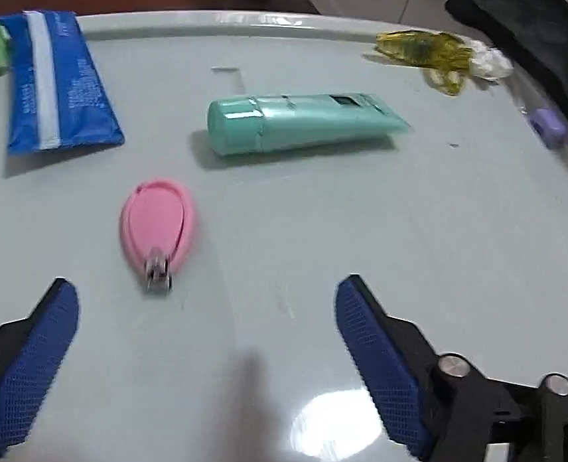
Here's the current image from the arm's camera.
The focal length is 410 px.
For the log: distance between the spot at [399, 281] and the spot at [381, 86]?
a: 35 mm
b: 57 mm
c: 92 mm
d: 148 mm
d
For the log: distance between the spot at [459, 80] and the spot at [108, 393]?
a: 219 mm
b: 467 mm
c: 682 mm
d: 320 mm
d
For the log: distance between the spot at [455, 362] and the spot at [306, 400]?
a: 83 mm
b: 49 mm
a
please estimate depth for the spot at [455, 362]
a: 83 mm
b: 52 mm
a
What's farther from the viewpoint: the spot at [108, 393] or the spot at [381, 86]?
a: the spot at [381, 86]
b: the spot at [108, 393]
a
